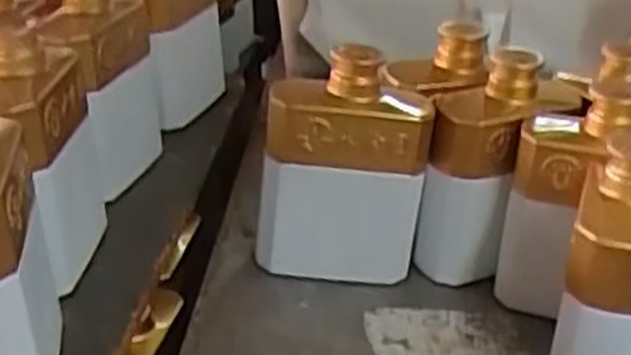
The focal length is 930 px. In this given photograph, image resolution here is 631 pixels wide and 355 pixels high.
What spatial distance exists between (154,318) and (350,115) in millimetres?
200

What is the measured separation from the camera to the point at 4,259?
18.29 inches

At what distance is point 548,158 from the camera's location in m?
0.60

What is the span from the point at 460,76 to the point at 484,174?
7.8 centimetres

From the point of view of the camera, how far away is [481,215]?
0.66 metres

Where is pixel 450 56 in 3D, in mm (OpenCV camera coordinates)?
(100, -90, 689)

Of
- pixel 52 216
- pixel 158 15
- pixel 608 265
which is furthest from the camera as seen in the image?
pixel 158 15

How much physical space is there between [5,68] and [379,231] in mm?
284

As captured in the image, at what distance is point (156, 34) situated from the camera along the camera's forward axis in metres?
0.81

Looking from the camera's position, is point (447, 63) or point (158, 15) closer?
point (447, 63)

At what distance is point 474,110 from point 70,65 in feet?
0.98

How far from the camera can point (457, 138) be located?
0.63 m

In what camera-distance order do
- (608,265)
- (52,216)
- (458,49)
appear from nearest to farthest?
(608,265) → (52,216) → (458,49)

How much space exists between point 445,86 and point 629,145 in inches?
7.15

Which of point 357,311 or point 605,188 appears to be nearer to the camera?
point 605,188

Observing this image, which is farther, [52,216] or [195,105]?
[195,105]

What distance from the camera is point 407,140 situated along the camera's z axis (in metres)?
0.64

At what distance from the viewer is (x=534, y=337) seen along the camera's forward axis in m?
0.61

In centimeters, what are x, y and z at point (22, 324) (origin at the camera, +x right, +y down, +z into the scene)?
(-15.3, 7.6, 47.8)

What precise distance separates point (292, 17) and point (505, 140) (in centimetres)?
48.4

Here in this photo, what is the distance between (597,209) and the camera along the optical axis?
1.731 ft

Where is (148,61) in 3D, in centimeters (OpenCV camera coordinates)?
(-14.9, -10.4, 82.9)

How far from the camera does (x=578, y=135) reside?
0.59 meters
